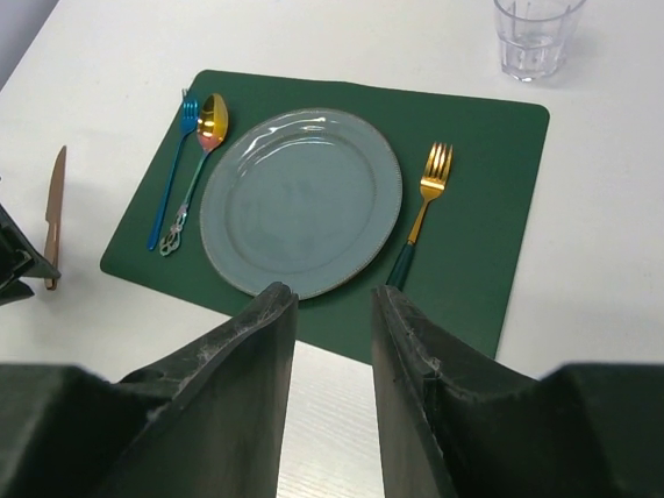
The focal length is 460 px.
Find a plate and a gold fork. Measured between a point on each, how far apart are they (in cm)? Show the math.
Plate: at (299, 211), depth: about 48.5 cm
Gold fork: at (433, 182), depth: about 45.8 cm
Difference in the image plane: about 13.9 cm
Depth difference = 48.5 - 45.8 = 2.7 cm
Straight-line distance = sqrt(difference in the image plane^2 + depth difference^2) = sqrt(13.9^2 + 2.7^2) = 14.2 cm
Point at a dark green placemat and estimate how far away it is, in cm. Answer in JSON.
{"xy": [462, 272], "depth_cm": 42.0}
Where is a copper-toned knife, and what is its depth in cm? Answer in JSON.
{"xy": [54, 214], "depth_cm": 58.4}
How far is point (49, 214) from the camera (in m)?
0.587
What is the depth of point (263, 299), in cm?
11.8
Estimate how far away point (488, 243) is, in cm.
42.4
